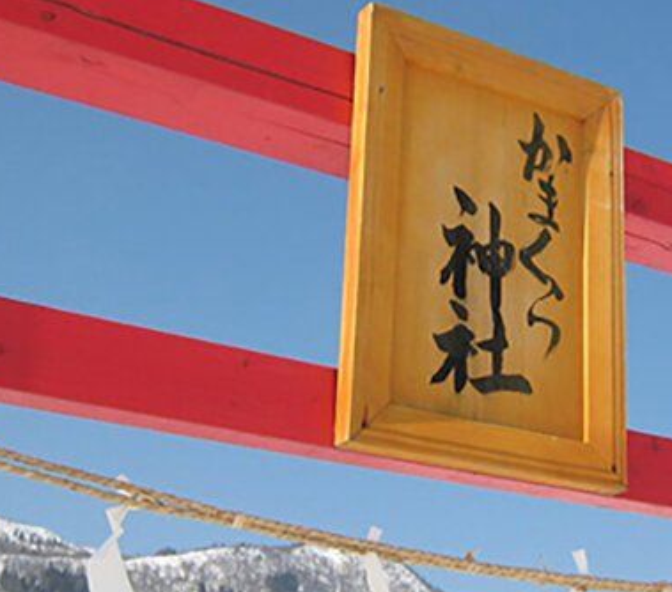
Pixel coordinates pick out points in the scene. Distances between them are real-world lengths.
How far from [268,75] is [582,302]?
0.95m

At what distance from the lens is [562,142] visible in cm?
308

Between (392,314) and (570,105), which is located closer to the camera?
(392,314)

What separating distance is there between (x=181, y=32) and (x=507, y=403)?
1.12 metres

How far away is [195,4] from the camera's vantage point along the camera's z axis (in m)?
2.76

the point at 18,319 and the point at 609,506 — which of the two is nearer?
the point at 18,319

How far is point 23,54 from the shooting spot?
104 inches

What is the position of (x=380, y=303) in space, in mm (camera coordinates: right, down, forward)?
(98, 18, 2570)

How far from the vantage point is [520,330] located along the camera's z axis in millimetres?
2777

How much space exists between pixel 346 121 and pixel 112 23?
59 centimetres

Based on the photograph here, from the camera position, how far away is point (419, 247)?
272 centimetres

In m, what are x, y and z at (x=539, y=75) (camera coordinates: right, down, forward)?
(0.53, -0.58, 3.05)

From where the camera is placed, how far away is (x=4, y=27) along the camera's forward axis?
258cm

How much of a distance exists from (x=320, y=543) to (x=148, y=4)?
1269 millimetres

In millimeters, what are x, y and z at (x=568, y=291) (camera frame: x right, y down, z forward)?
(581, -11, 2905)

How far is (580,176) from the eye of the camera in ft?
10.0

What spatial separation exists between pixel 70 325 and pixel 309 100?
33.4 inches

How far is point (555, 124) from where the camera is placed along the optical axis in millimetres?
3086

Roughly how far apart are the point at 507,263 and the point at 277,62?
2.39 ft

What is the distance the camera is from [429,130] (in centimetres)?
287
